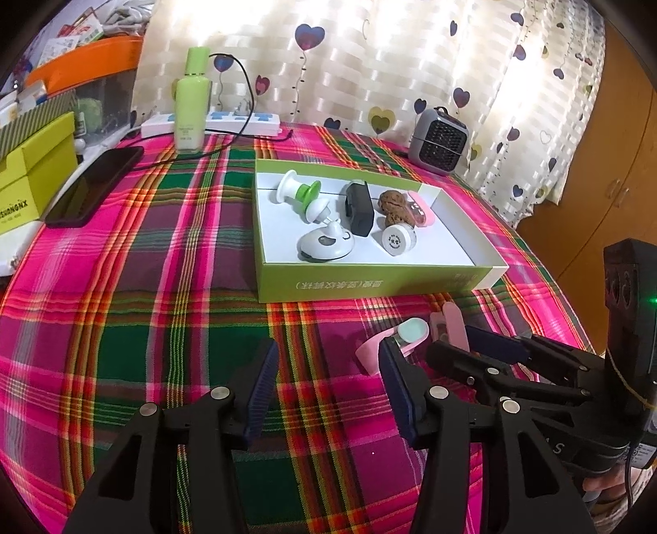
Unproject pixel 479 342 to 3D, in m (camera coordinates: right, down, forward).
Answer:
(0.112, 0.046, 0.159)

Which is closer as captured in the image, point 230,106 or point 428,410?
point 428,410

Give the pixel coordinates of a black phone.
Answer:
[97, 185]

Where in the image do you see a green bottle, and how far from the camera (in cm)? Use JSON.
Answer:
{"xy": [191, 103], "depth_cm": 22.5}

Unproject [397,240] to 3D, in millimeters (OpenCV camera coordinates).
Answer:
(60, -34, 213)

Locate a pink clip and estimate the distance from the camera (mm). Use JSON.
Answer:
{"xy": [450, 323], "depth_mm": 158}

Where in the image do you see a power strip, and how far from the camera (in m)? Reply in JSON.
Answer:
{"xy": [214, 121], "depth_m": 0.325}

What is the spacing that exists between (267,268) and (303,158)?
0.25m

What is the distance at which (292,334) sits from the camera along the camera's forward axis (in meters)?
0.15

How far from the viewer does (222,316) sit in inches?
5.65

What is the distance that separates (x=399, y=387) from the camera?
0.267 ft

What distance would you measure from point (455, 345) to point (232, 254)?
0.556 feet

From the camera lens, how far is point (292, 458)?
10.1 cm

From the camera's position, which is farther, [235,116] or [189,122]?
[235,116]

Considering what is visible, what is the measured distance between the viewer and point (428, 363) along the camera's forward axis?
0.479ft

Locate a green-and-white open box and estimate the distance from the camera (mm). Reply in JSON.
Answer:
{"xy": [370, 284], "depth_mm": 168}

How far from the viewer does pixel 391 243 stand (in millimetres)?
219

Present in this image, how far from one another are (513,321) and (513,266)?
5.05 inches

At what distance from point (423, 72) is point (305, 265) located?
64.1 cm

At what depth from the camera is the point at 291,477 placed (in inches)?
3.68

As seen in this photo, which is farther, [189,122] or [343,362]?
[189,122]

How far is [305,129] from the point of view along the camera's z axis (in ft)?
1.48
